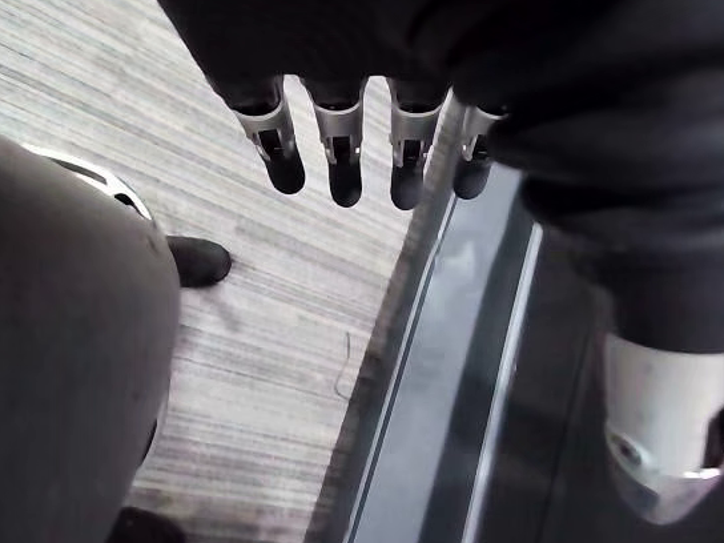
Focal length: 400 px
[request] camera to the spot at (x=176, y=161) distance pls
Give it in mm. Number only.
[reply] 573
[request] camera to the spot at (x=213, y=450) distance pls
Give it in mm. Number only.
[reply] 560
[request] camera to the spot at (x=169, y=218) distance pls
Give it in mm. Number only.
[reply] 566
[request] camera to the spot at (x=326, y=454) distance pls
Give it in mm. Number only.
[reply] 615
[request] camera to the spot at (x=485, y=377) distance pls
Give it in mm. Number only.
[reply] 569
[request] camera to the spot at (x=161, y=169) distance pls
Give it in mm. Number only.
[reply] 567
